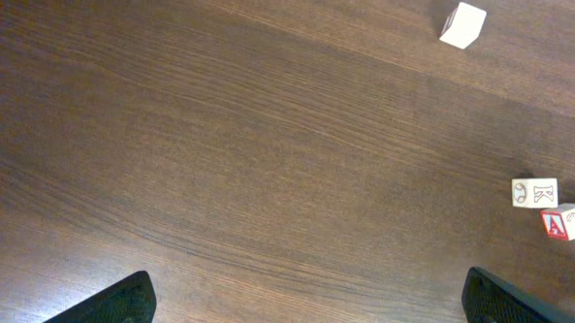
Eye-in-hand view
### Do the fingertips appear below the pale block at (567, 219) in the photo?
Yes

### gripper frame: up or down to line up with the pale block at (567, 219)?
Down

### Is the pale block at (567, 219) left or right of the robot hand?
Right

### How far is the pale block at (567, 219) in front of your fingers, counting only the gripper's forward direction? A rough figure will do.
20 centimeters

